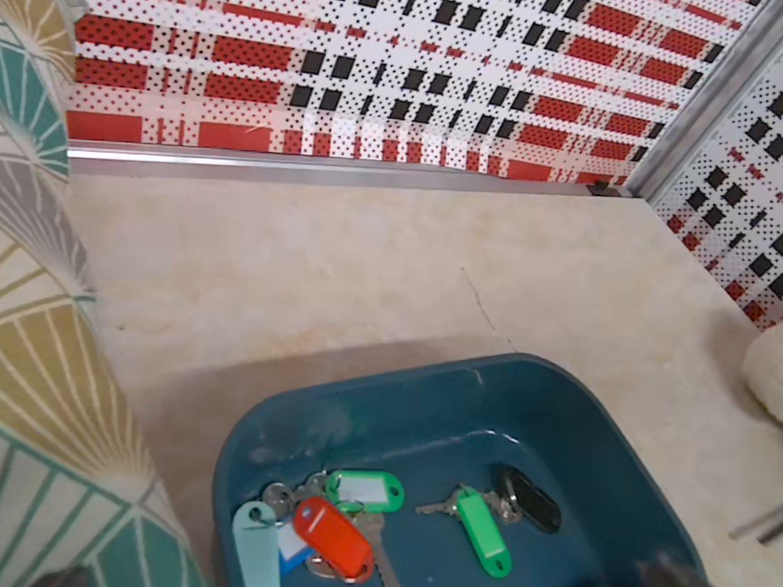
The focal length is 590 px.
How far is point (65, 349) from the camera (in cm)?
20.7
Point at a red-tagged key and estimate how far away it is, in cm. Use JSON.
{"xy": [328, 529], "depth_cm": 31.1}
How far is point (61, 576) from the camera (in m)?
0.10
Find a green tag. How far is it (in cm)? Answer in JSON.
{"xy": [474, 510], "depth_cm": 35.5}
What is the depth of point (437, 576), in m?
0.33
